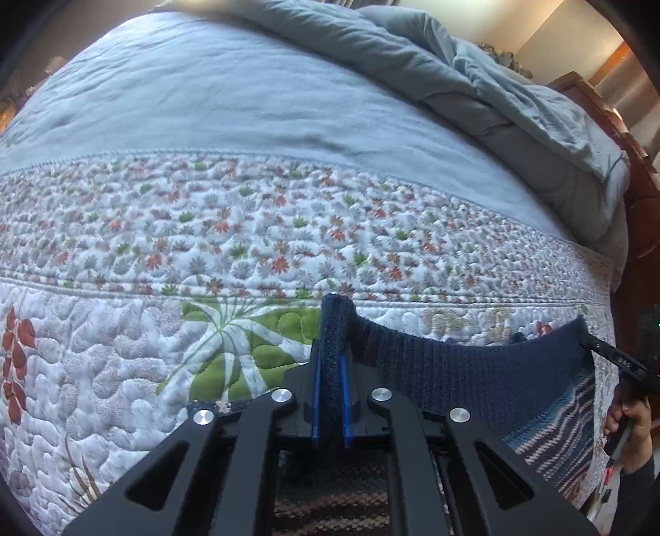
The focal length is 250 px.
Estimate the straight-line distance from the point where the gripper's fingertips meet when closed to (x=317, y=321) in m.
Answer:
0.054

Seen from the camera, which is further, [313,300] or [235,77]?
[235,77]

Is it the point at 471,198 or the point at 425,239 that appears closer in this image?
the point at 425,239

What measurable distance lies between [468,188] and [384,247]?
0.227 meters

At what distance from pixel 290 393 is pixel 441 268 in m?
0.215

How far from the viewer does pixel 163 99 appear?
0.754ft

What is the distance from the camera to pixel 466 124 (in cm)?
41.3

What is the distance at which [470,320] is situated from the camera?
9.08 inches

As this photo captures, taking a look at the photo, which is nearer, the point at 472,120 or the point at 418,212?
the point at 418,212

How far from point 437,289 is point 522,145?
48.0 cm

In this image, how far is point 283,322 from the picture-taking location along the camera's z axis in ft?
0.573

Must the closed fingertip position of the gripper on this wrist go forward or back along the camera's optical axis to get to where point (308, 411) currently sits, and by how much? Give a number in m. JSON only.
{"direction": "back", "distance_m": 0.056}

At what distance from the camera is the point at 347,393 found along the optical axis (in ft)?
0.269

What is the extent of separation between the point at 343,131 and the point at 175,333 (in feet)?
1.012

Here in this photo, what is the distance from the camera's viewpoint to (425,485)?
0.041 metres

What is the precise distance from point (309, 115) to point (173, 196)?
8.62 inches

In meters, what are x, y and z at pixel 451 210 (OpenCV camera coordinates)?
(0.159, -0.092, 0.294)

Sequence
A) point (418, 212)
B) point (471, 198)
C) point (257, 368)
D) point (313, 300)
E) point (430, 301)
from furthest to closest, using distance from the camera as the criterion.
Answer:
point (471, 198)
point (418, 212)
point (430, 301)
point (313, 300)
point (257, 368)

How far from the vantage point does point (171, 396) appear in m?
0.126

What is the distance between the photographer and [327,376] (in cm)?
10.3

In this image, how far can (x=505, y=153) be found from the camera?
0.419m

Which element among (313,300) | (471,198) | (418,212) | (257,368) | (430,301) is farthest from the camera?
(471,198)

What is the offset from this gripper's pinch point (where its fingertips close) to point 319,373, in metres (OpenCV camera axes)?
(-0.004, 0.002, -0.035)

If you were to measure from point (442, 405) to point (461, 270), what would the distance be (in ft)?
0.528

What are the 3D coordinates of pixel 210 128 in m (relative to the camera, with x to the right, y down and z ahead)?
(-0.141, -0.179, 0.234)

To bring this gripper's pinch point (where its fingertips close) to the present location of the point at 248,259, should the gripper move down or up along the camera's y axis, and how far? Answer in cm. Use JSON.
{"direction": "up", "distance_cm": 5.1}

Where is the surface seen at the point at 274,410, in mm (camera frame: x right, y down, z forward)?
(-18, 42, 73)
